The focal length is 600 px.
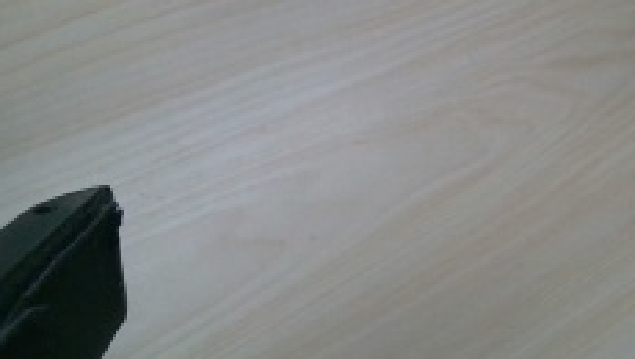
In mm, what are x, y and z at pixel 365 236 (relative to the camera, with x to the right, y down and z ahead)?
(22, 26, 275)

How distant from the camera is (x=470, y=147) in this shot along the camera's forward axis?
0.30 meters

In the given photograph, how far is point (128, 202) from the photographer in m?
0.26

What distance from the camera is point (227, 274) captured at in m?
0.26

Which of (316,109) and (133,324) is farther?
(316,109)

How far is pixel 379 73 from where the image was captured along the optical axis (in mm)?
296

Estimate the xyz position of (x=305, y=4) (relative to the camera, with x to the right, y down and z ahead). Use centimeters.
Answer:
(-0.6, -8.7, 29.7)

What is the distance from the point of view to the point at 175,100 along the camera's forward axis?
27.1 centimetres

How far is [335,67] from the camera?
0.958 ft

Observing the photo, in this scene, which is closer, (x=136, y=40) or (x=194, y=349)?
(x=194, y=349)

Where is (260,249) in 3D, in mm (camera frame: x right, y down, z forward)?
(-25, 31, 263)

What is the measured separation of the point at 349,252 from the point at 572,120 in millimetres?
144

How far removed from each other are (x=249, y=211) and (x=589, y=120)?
0.19 meters

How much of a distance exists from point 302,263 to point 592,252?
0.487ft

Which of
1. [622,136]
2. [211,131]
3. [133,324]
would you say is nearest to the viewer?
[133,324]

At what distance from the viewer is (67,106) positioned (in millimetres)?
260

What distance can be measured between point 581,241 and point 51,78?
262 millimetres

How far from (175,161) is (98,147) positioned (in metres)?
0.03

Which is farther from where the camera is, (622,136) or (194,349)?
(622,136)

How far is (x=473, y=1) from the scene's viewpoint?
319 mm

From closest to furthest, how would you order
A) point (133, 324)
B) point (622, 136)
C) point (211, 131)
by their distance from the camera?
point (133, 324) < point (211, 131) < point (622, 136)

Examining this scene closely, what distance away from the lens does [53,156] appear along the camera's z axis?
0.25 meters

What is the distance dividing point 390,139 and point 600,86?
5.07 inches
